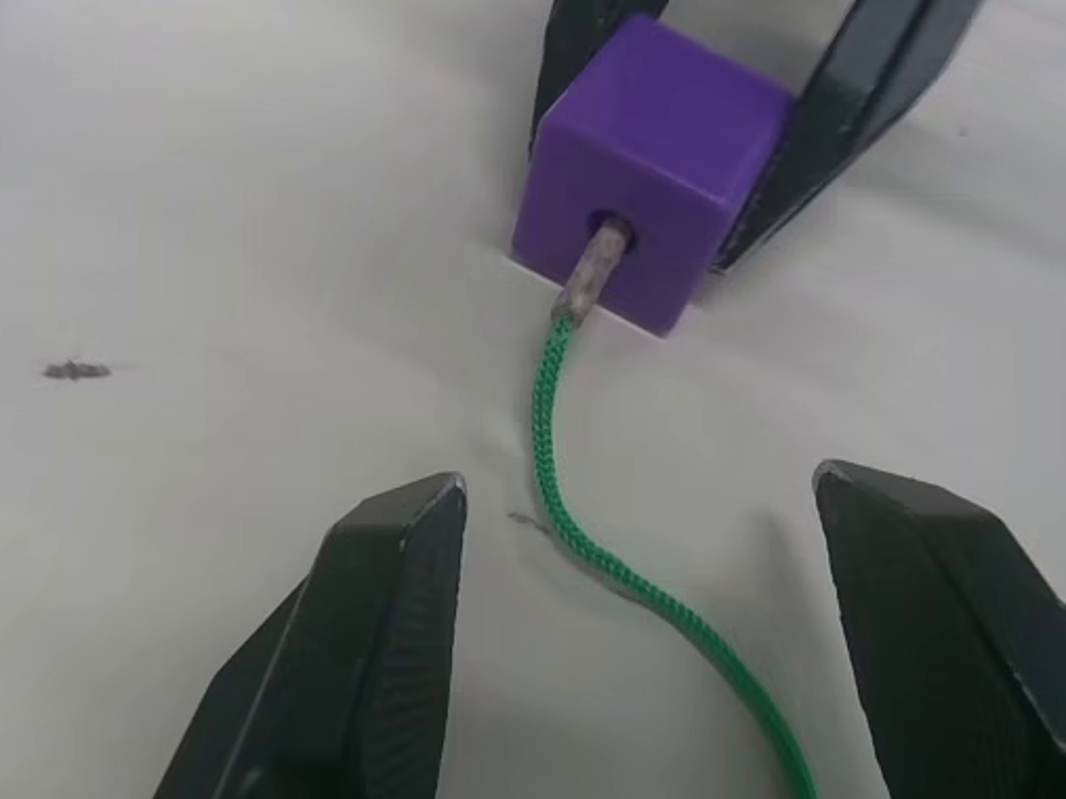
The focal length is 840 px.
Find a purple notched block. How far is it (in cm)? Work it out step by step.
Location: (659, 139)
Endpoints: (543, 118), (735, 219)
Apparent size = √((735 - 543)² + (219 - 118)²) = 217 px
Real size ≈ 3.0 cm
Depth = focal length × real size / apparent size = 840 × 3.0 / 217 = 11.6 cm
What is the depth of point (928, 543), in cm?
7.2
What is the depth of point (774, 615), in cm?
11.0
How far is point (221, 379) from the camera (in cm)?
11.5
